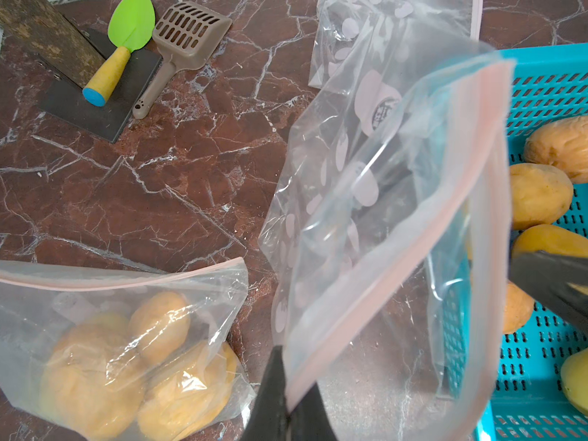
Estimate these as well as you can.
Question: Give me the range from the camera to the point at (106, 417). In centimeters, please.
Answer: roughly 19.4 centimeters

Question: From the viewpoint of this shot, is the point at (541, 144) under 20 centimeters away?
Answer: no

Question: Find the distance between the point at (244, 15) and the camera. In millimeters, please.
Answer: roughly 377 millimeters

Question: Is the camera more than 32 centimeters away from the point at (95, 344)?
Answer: no

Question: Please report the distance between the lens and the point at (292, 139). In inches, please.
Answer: roughly 13.1 inches

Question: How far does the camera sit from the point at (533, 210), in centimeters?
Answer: roughly 25.1 centimeters

